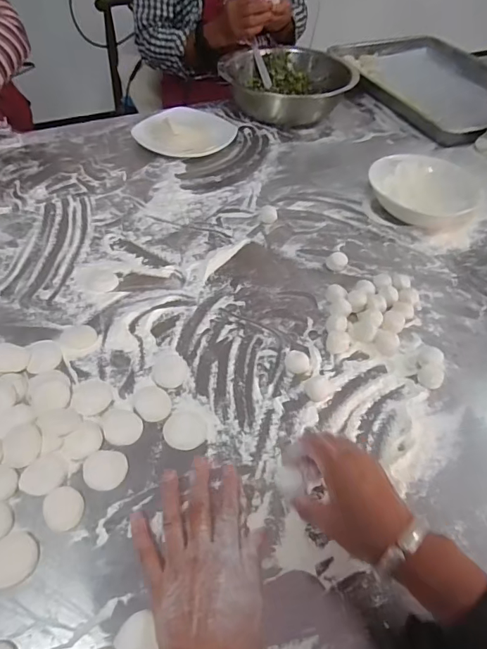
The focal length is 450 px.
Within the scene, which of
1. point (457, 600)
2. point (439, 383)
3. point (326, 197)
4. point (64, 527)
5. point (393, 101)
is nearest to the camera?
point (457, 600)

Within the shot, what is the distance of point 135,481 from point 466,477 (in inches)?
12.90

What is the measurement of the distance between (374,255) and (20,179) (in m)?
0.61

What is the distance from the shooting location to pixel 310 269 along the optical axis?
0.65m

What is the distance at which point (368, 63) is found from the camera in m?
1.25

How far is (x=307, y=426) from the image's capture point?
48.5 centimetres

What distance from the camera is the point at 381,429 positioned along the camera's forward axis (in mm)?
487

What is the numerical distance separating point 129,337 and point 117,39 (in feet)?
4.14

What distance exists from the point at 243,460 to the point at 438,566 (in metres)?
0.20

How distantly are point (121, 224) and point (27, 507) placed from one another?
0.44m

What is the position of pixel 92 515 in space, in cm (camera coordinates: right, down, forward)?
(-13.7, 17.3, 41.2)

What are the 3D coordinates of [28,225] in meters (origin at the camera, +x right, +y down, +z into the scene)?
(-0.331, -0.152, 0.700)

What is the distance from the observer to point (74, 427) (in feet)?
1.53

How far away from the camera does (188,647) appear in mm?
317

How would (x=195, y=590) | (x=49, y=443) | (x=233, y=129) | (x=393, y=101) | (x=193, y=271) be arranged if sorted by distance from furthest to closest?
(x=393, y=101)
(x=233, y=129)
(x=193, y=271)
(x=49, y=443)
(x=195, y=590)

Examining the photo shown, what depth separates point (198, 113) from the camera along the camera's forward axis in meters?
0.92

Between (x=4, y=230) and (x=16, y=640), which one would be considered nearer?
(x=16, y=640)

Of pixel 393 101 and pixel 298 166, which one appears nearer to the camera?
pixel 298 166

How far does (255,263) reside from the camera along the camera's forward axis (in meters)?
0.66

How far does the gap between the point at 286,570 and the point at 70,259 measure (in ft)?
1.61

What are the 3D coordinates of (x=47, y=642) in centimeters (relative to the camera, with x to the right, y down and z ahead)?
(-15.2, 24.7, 35.3)

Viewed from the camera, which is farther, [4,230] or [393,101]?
[393,101]

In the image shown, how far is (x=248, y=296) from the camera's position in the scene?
0.61 m
